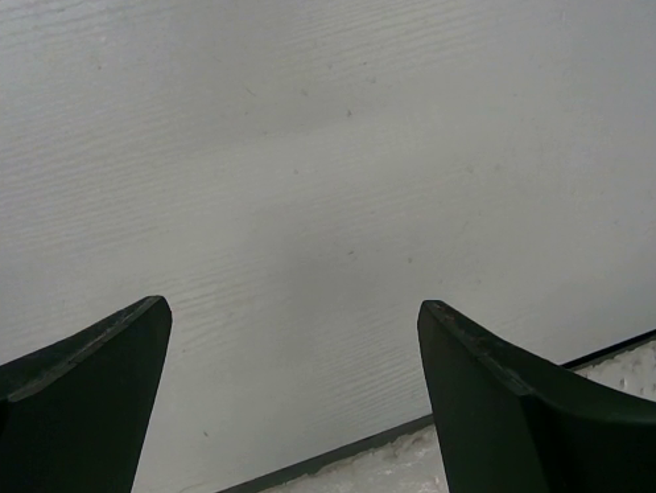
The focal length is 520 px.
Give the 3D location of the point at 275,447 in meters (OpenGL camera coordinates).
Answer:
(-0.031, -0.118, -0.302)

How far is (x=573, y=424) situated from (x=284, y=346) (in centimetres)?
23.1

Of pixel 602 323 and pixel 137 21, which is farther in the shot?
pixel 602 323

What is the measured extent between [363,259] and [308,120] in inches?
3.16

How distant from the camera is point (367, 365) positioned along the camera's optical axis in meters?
0.304

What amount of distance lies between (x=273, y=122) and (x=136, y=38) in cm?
7.1

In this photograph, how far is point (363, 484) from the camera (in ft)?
1.062

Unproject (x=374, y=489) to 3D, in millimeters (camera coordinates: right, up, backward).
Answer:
(29, -155, -327)

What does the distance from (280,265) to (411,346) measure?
97mm

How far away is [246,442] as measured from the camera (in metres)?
0.296

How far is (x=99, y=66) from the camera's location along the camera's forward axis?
8.80 inches

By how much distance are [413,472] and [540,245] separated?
164 mm

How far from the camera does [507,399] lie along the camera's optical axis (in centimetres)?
8.5

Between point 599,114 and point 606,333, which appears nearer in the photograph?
point 599,114

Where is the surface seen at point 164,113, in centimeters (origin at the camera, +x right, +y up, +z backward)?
(-7.6, 6.2, -23.6)

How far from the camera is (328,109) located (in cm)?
25.6

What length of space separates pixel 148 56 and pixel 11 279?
122 millimetres

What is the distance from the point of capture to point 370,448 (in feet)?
1.059

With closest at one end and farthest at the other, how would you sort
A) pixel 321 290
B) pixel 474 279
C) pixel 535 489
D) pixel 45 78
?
pixel 535 489, pixel 45 78, pixel 321 290, pixel 474 279

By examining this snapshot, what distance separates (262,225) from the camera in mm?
263

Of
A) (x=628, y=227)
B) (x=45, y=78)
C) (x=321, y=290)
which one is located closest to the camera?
(x=45, y=78)

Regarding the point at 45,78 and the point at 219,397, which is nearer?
the point at 45,78

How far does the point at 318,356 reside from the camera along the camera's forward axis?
29.3cm
